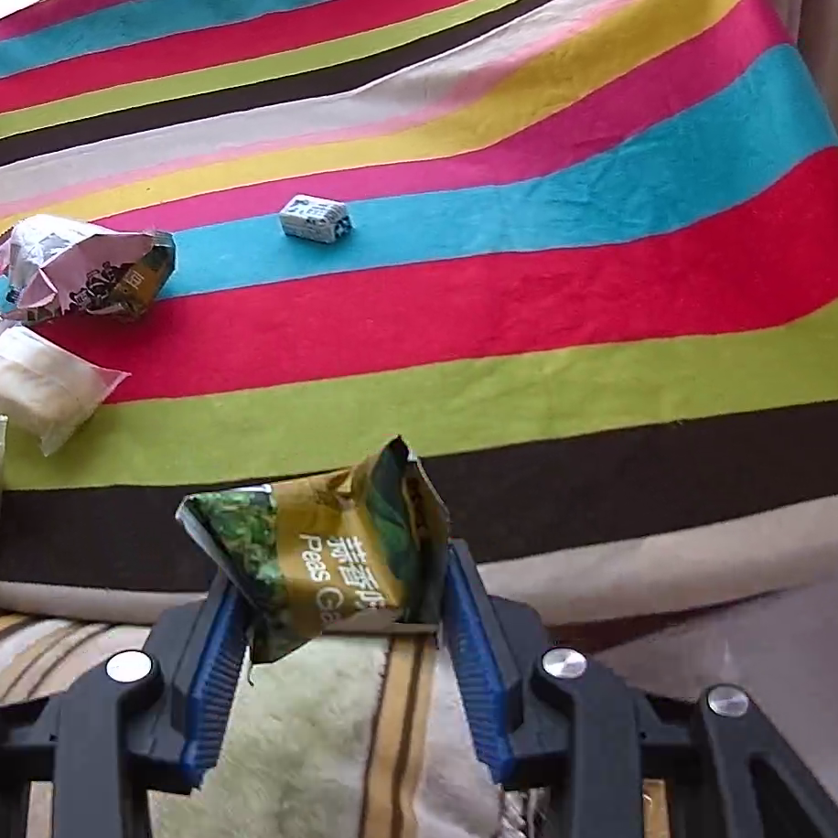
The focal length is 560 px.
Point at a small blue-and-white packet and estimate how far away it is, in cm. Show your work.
Pixel: (316, 220)
Opposite edges: (279, 213), (351, 227)
Span in pixels = sqrt((351 - 279)**2 + (227 - 213)**2) = 73 px
Physical span ~ 3.9 cm
Depth = focal length * physical span / span in pixels = 560 * 3.9 / 73 = 29.9 cm
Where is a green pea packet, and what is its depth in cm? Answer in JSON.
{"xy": [325, 552], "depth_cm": 10.5}
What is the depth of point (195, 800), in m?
0.110
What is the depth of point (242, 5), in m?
0.459
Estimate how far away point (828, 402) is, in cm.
18.0
